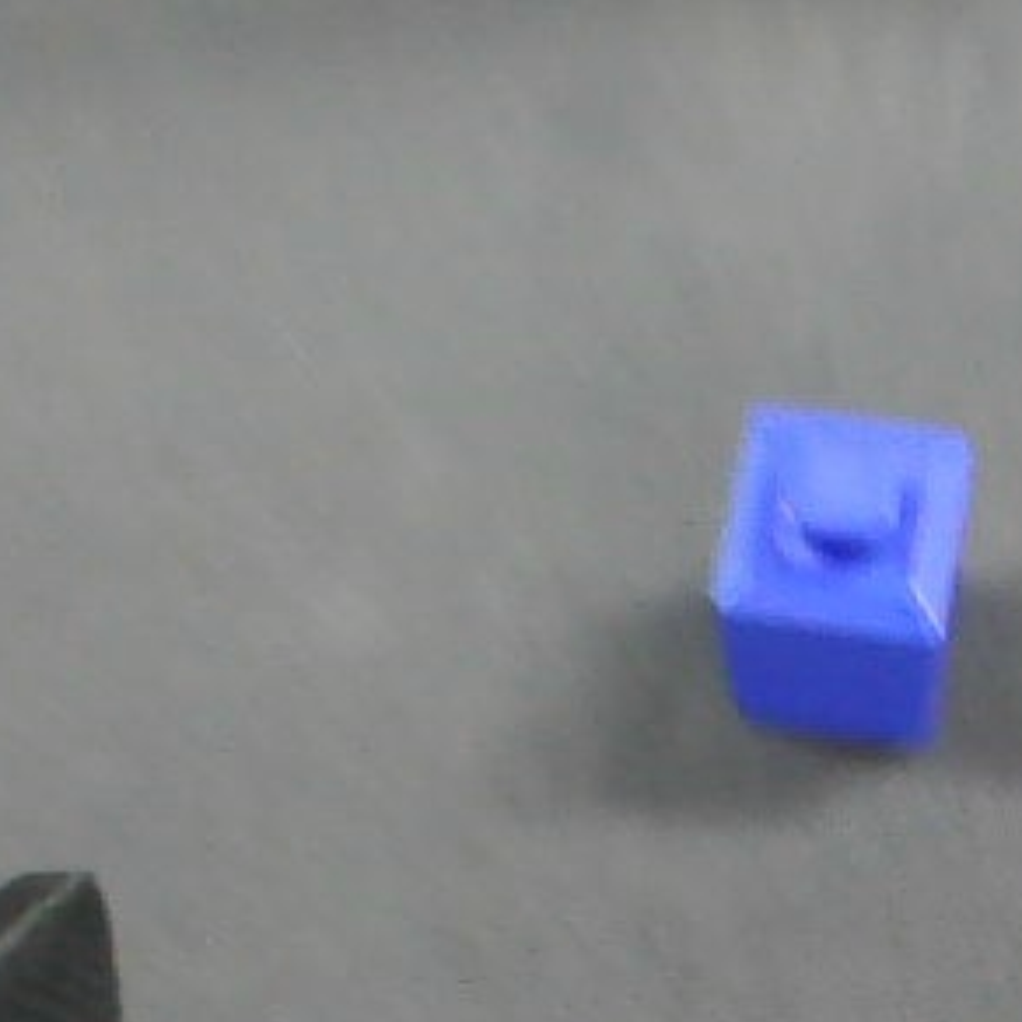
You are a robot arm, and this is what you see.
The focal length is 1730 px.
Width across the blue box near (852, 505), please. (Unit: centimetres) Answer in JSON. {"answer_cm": 4.7}
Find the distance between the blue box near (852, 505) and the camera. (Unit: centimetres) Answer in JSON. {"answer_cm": 32.6}
